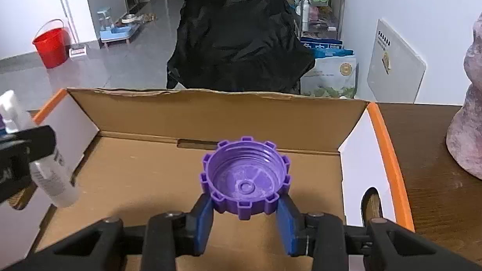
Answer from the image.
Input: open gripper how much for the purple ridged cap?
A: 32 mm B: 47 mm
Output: B
